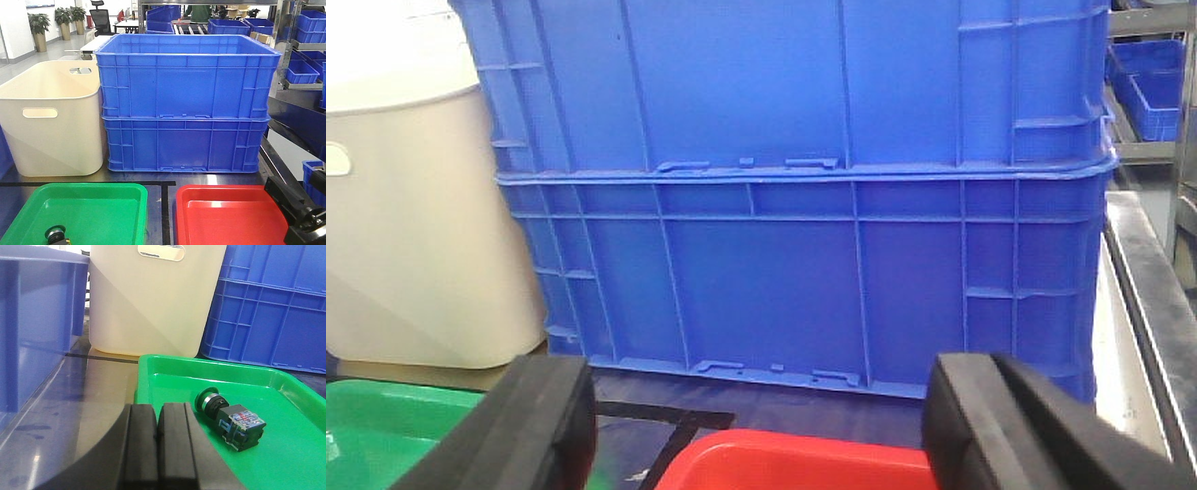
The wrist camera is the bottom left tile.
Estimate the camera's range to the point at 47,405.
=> Estimated at 29.0 cm.
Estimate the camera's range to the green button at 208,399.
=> Estimated at 30.5 cm.
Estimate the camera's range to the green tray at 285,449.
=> Estimated at 28.0 cm.
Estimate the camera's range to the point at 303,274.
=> Estimated at 48.0 cm.
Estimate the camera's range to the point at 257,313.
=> Estimated at 49.6 cm.
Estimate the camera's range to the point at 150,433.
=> Estimated at 8.9 cm.
